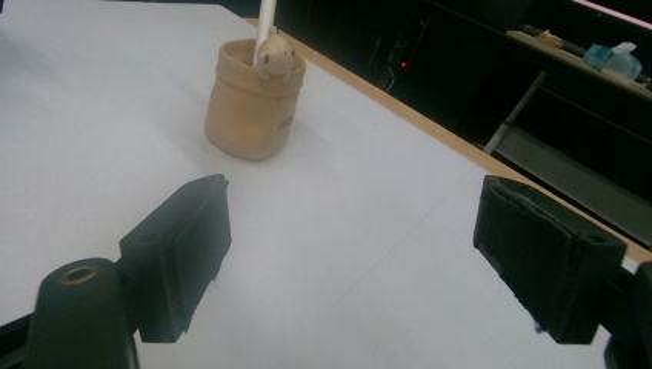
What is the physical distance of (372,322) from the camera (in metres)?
0.20

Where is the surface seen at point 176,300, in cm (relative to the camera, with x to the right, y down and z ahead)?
(-3.0, 2.3, 6.7)

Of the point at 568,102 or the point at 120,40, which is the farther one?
the point at 568,102

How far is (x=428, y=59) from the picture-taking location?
5.953 ft

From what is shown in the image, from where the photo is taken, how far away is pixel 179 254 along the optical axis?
0.219 feet

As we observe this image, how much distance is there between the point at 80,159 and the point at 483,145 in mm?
1686

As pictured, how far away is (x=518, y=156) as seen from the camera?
1.56 m

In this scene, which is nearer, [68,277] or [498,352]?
[68,277]

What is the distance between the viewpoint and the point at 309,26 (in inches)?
55.12

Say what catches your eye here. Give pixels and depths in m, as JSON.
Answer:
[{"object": "cup", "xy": [251, 108], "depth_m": 0.256}, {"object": "white stick", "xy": [265, 19], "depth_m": 0.249}]

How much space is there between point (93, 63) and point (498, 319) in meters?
0.42

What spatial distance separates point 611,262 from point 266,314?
6.35 inches

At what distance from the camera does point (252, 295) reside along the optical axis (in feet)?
0.63

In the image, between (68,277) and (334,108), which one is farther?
(334,108)

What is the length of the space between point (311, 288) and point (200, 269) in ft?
0.46

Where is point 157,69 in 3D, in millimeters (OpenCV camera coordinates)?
(-181, -123, 358)

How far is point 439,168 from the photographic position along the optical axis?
1.231ft

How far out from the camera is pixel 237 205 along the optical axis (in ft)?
0.79
